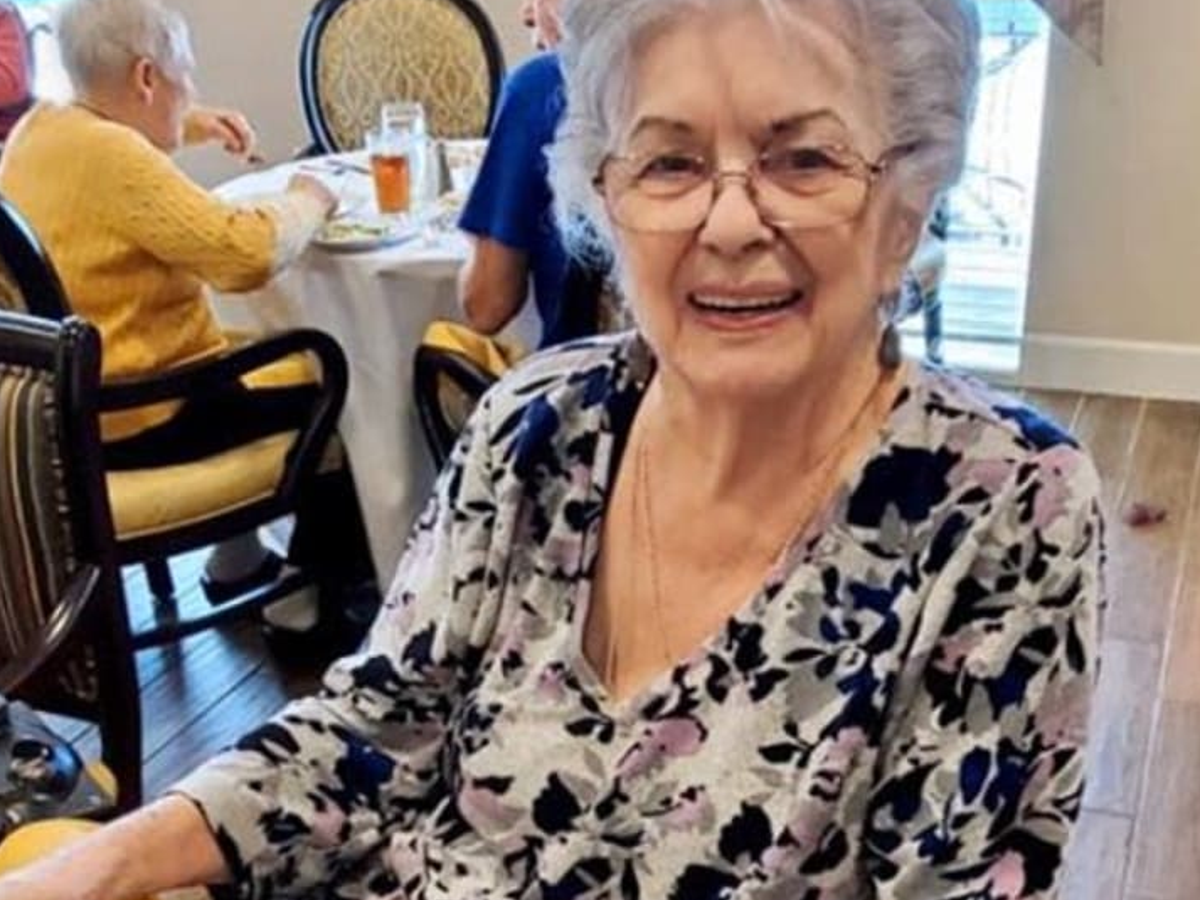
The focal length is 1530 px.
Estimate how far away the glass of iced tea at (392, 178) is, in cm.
294.3
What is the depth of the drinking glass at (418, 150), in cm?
311.3
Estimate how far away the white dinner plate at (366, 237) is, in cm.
282.6
